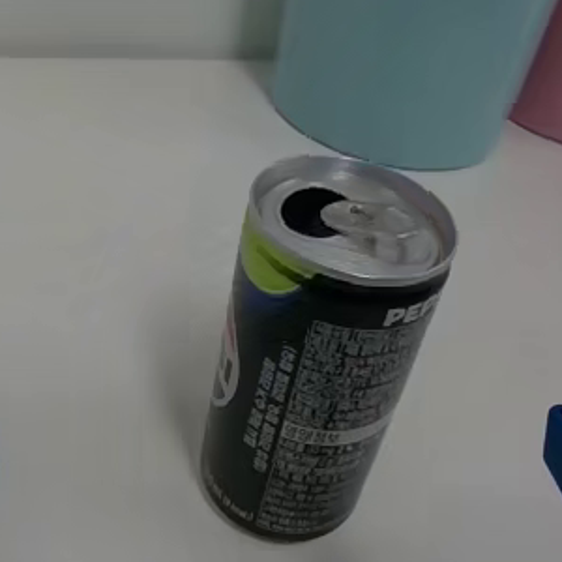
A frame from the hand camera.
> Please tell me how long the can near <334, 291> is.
0.111 m
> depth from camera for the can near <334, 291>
0.163 m
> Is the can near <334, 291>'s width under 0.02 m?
No
